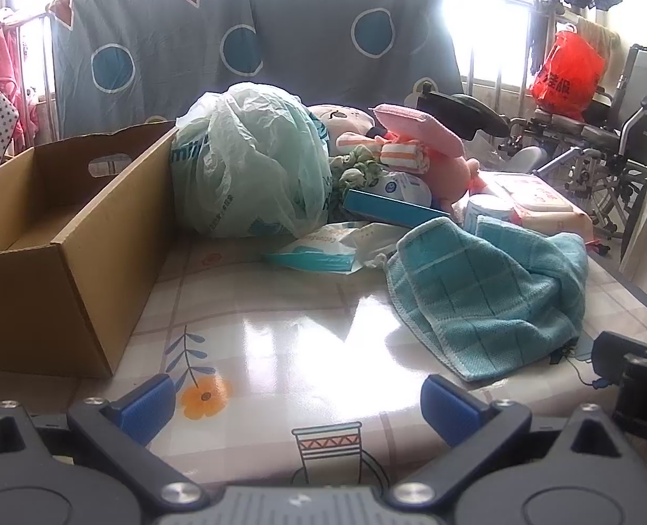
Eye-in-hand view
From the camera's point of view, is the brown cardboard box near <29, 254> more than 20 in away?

No

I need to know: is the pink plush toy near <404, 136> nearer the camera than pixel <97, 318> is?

No

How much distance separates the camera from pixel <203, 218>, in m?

0.403 m

